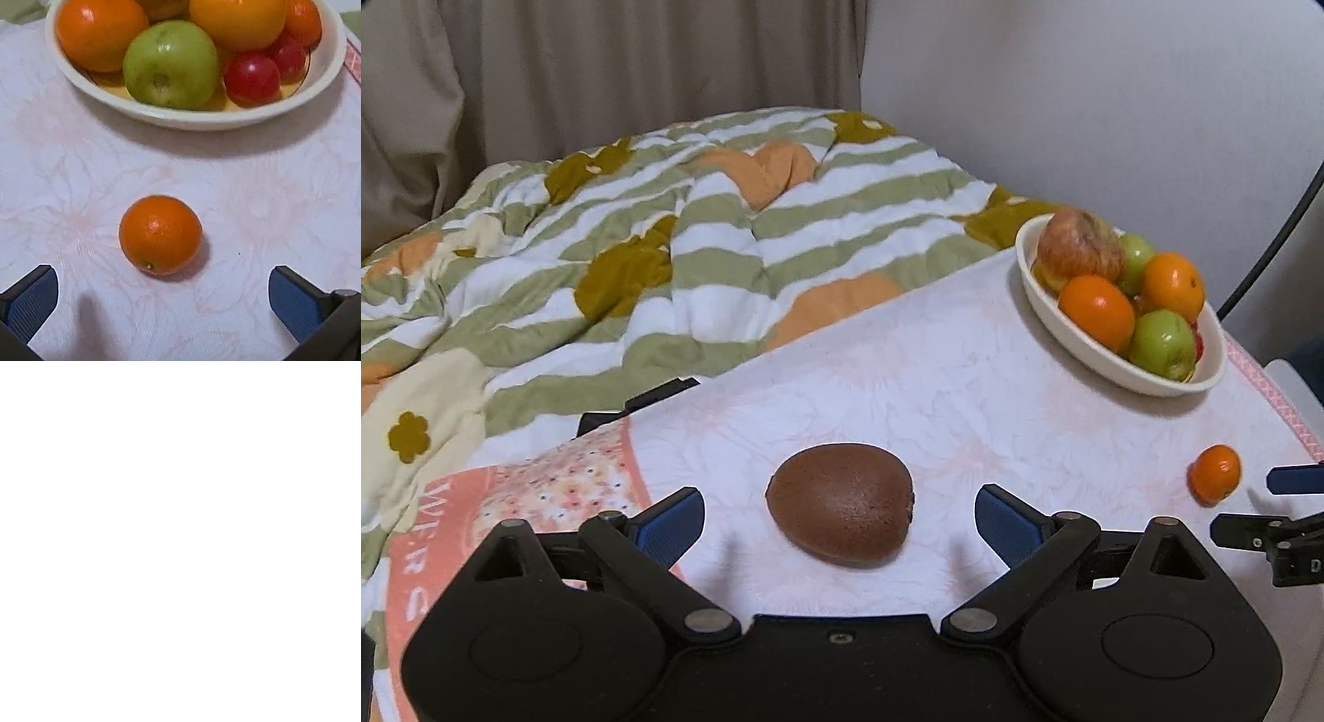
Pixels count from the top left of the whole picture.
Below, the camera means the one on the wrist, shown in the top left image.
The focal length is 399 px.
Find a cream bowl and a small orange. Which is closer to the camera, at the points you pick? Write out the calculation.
Cream bowl: at (327, 74), depth ~ 21.0 cm
Small orange: at (160, 235), depth ~ 16.7 cm
Compare the depths: 16.7 < 21.0
Closer: small orange
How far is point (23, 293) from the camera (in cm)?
10.6
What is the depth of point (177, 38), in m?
0.197
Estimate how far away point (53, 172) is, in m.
0.221
